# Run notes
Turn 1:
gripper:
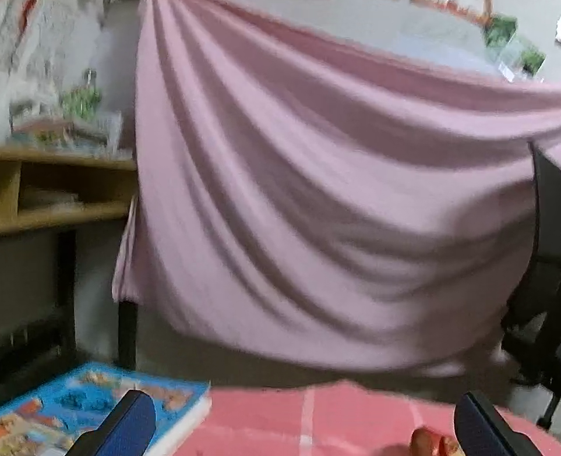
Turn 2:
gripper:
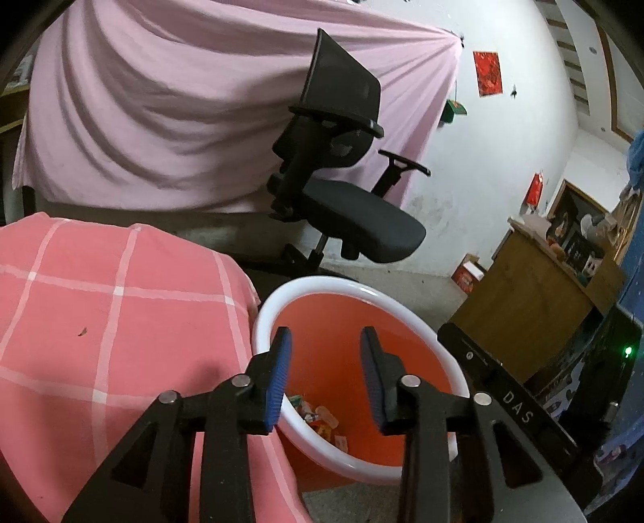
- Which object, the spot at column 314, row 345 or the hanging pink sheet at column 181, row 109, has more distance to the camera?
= hanging pink sheet at column 181, row 109
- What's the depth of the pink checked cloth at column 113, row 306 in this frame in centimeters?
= 14.4
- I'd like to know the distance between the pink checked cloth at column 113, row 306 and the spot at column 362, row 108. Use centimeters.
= 94.3
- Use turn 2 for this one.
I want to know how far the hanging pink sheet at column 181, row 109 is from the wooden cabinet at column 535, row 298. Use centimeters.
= 129.4
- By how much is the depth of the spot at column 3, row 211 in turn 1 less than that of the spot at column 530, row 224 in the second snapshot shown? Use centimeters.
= 8.1
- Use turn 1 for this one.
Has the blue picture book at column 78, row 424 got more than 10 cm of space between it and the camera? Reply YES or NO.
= YES
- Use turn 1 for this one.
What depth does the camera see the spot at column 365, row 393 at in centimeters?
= 32.3
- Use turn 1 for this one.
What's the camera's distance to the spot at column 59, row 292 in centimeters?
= 112.2
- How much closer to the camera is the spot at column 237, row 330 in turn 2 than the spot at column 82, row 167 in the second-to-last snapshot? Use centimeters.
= 73.3
